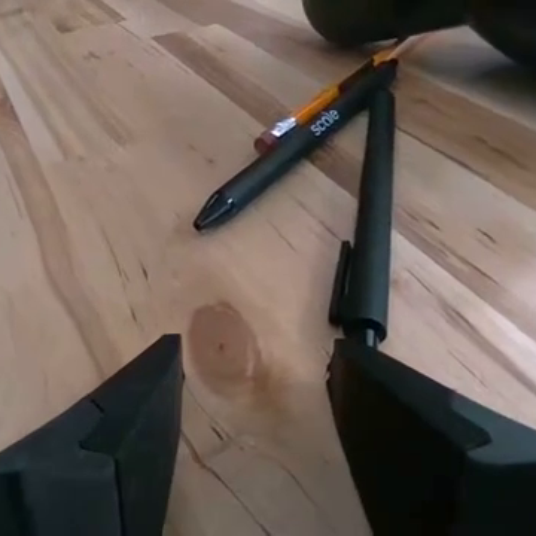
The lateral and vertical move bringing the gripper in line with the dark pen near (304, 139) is 0.8 inches right and 1.5 inches up.
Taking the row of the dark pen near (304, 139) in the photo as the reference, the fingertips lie below it.
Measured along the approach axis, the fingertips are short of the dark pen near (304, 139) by 3.3 inches.
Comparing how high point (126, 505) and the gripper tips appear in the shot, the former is lower.
